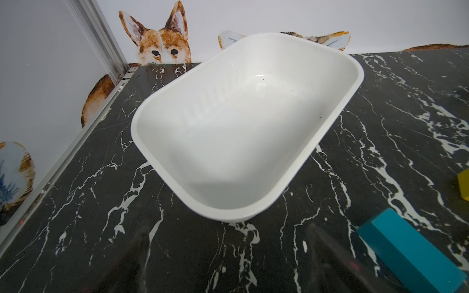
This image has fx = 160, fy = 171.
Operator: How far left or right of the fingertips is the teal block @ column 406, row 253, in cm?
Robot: Right: 12.0 centimeters.
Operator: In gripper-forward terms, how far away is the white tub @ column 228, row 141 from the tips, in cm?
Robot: Around 13.4 centimeters.
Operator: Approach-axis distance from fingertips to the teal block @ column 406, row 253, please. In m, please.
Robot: Around 0.005 meters.
